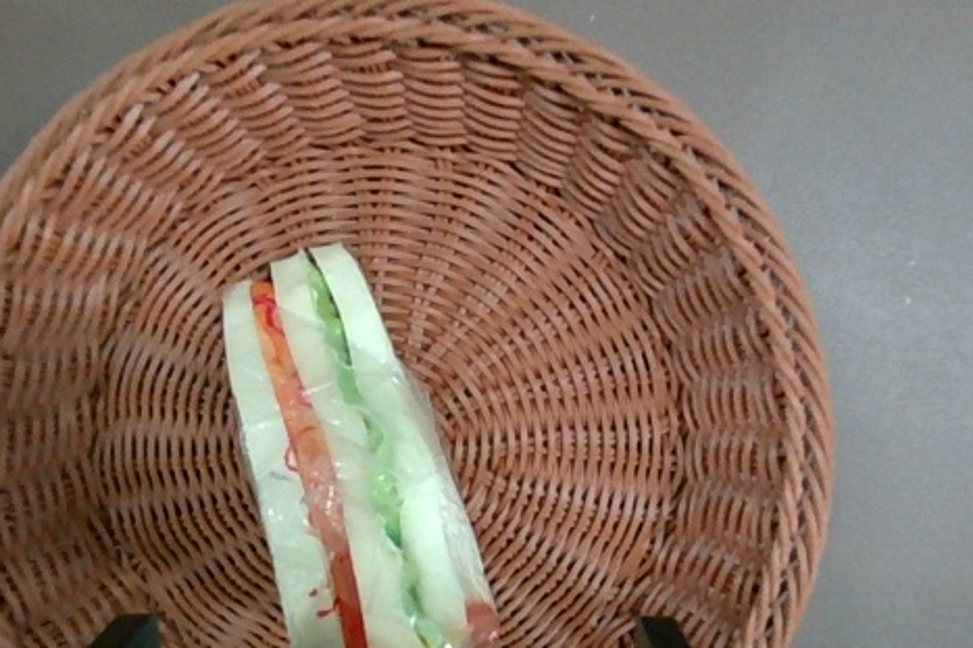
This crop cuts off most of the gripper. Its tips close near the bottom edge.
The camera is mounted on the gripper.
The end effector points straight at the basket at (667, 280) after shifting 8.4 cm right and 6.4 cm up.
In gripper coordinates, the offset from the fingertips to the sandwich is 1.9 cm left, 1.2 cm up and 5.9 cm forward.
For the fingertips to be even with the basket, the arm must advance 12.9 cm.
